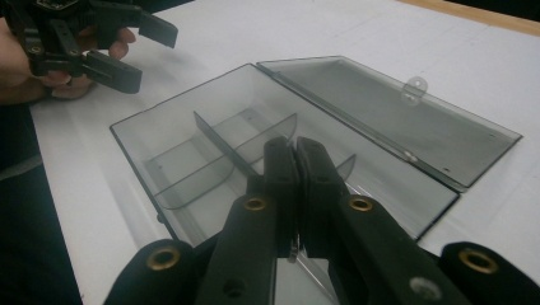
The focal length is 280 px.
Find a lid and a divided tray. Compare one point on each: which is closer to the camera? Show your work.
Lid: pixel (382, 108), depth ≈ 25.3 cm
Divided tray: pixel (136, 136), depth ≈ 21.3 cm
Depths: 21.3 < 25.3
Closer: divided tray
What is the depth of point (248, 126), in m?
0.245
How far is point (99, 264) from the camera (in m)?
0.169
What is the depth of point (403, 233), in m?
0.060
